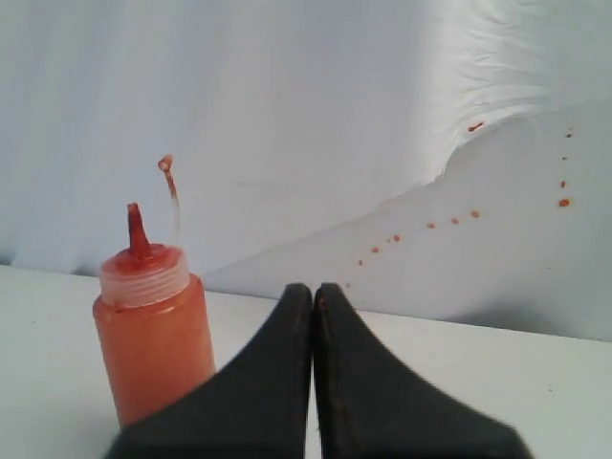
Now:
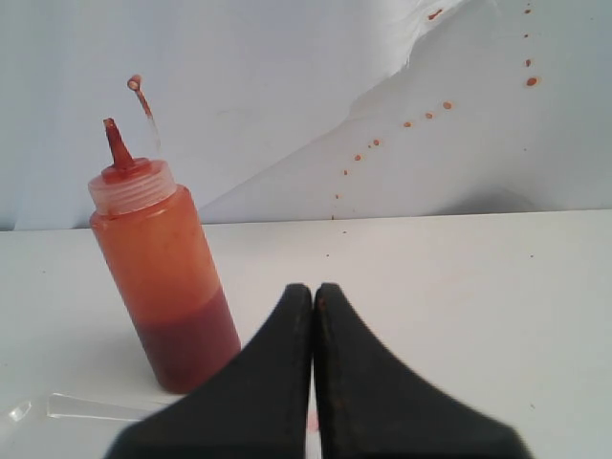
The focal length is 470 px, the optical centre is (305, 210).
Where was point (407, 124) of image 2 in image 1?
[431, 225]
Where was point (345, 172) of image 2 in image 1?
[360, 262]
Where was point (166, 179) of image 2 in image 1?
[181, 272]
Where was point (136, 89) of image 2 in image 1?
[166, 170]
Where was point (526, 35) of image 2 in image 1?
[564, 158]
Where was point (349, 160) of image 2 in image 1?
[366, 251]
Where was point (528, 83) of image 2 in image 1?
[560, 204]
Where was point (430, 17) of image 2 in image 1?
[470, 129]
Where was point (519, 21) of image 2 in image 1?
[559, 144]
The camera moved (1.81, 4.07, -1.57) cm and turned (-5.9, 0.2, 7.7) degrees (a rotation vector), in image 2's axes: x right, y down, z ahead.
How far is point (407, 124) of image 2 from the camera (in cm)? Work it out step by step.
In image 1: (431, 225)
Lens distortion: small
Corrected for the turn = (431, 225) rotated by (5.9, -0.2, -7.7) degrees = (427, 160)
Parallax in y = 160 − 124 = 36 px
Pixels from centre = 160 − 210 = -50 px
Depth = (focal length × move down − pixels from centre × move ahead) ÷ parallax = (470 × 4.07 − (-50) × (-1.57)) ÷ 36 = (1912.9 − 78.5) ÷ 36 = 1834.4 ÷ 36 = 51.0 cm
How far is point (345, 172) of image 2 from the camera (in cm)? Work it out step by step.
In image 1: (360, 262)
Lens distortion: small
Corrected for the turn = (360, 262) rotated by (5.9, -0.2, -7.7) degrees = (361, 206)
Parallax in y = 206 − 172 = 34 px
Pixels from centre = 206 − 210 = -4 px
Depth = (focal length × move down − pixels from centre × move ahead) ÷ parallax = (470 × 4.07 − (-4) × (-1.57)) ÷ 34 = (1912.9 − 6.28) ÷ 34 = 1906.62 ÷ 34 = 56.1 cm
